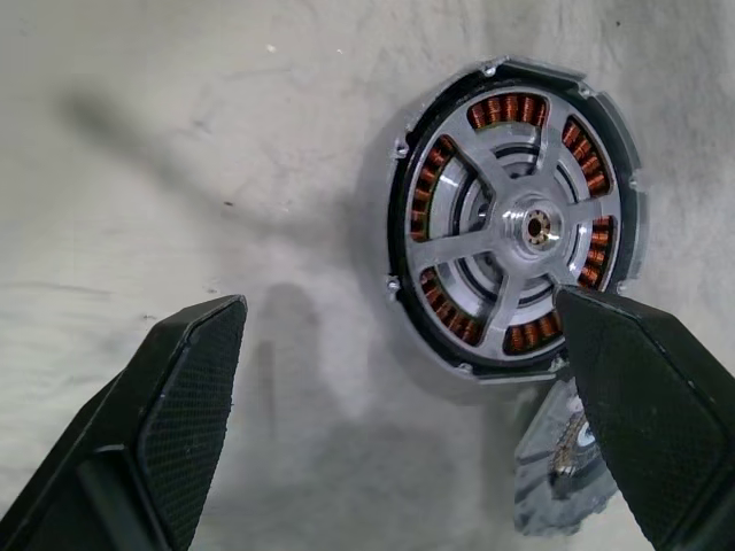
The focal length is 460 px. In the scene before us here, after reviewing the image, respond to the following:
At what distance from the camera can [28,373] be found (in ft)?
0.384

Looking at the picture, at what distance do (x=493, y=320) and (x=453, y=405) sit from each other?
37 mm

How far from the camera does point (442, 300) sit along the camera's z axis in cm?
14.6

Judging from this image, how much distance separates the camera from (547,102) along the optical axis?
0.498 feet

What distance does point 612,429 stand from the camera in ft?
0.265

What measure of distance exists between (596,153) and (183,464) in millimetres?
166

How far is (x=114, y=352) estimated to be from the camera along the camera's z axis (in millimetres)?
124

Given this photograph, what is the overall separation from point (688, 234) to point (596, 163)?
3.20 inches

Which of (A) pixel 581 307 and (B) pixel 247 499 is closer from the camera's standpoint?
(A) pixel 581 307

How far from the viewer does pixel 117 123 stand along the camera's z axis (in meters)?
0.119

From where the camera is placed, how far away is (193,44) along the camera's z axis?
12.5cm

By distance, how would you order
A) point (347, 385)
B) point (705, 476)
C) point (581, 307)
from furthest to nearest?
point (347, 385) → point (581, 307) → point (705, 476)

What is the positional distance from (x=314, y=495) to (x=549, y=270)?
109 millimetres

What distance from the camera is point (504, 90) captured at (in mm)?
144

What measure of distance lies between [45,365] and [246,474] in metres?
0.065

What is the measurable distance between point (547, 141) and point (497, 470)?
0.405 feet

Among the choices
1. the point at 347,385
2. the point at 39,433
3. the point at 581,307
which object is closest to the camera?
the point at 581,307

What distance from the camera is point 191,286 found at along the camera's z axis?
130 millimetres

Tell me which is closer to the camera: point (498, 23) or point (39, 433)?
point (39, 433)

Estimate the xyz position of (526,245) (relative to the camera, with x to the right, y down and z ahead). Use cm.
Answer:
(5.3, -1.0, 14.6)

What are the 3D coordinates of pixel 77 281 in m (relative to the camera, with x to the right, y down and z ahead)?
(-0.076, 0.001, 0.120)

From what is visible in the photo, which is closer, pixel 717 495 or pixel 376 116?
pixel 717 495

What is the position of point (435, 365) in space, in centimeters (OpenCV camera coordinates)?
(2.6, 3.1, 15.9)
